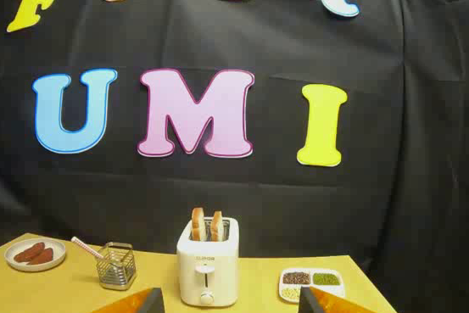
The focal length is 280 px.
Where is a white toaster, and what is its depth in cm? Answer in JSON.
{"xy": [207, 258], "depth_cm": 49.5}
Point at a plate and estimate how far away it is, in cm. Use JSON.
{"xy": [53, 243], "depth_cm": 71.6}
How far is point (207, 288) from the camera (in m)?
0.504
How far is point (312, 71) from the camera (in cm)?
83.0
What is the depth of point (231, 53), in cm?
80.3
